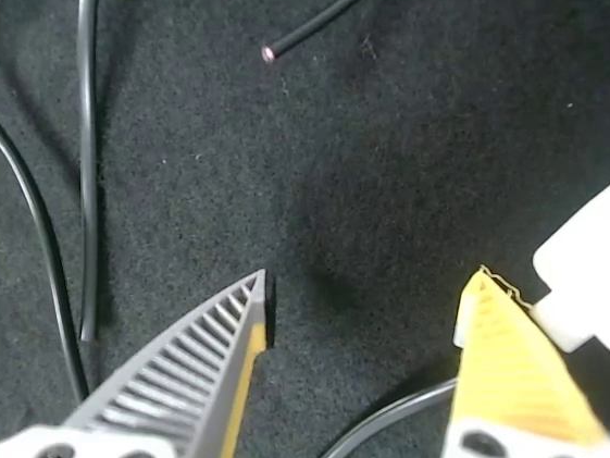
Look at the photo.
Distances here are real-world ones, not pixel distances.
The estimated distance from the spot at pixel (160, 59) to the spot at pixel (380, 201) is 8.0cm.
From the spot at pixel (559, 215) to the spot at pixel (544, 4) it is 5.1cm.
Between the spot at pixel (82, 114) and the spot at pixel (352, 66), the distance is 8.9cm.
Of the spot at pixel (352, 66) and the spot at pixel (63, 184), the one sitting further away is the spot at pixel (63, 184).
Between the spot at pixel (559, 215) and the spot at pixel (82, 114), the one that lies farther from the camera is the spot at pixel (82, 114).
Along the camera's viewing axis, the spot at pixel (380, 201) is 13.2cm out.
The picture puts the spot at pixel (544, 4) at a depth of 11.7cm.
